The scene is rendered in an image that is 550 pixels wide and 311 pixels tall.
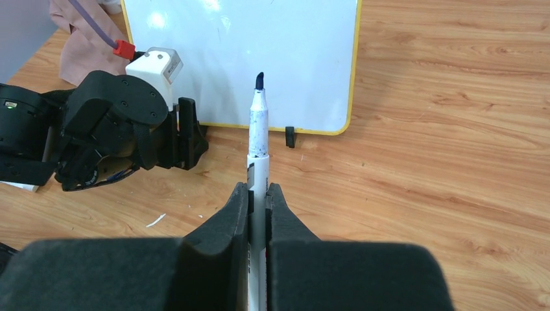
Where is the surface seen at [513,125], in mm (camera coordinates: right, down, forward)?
(353, -42, 404)

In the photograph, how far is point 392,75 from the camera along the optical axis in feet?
1.584

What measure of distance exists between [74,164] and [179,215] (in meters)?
0.181

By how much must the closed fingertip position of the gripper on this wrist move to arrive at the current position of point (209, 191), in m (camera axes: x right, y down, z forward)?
(-0.092, 0.039, 0.284)

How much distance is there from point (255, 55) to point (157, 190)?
0.262 metres

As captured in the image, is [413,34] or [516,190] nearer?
[516,190]

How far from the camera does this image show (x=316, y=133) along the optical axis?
0.421 meters

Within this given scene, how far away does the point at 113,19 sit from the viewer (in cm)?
71.1

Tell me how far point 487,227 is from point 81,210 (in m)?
0.594

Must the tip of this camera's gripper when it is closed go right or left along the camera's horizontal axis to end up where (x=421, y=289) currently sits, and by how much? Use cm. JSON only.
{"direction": "right", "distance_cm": 2.2}

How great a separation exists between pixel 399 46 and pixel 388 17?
8.5 cm

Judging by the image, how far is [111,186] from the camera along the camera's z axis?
467 millimetres

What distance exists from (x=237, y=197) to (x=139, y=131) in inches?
6.86

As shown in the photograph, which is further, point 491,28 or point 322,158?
point 491,28

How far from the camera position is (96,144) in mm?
255

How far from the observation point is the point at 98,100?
0.227m

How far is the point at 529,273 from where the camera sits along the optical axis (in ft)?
1.038

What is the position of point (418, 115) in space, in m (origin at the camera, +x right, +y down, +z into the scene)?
(0.229, -0.060, 0.437)

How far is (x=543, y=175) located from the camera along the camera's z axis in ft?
1.193

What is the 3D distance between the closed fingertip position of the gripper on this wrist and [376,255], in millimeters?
118

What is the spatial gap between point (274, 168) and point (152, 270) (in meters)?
0.403

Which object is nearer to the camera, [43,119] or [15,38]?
[43,119]

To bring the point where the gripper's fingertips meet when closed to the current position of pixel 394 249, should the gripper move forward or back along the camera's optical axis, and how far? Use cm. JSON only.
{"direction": "back", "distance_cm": 11.6}

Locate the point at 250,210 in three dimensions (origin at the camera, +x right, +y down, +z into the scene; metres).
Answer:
(-0.009, 0.023, 0.114)

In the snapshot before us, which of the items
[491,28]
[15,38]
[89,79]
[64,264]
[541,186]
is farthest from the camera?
[15,38]

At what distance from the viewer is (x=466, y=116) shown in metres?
0.422

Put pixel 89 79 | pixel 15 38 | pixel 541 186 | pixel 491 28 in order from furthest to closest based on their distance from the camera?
pixel 15 38, pixel 491 28, pixel 541 186, pixel 89 79
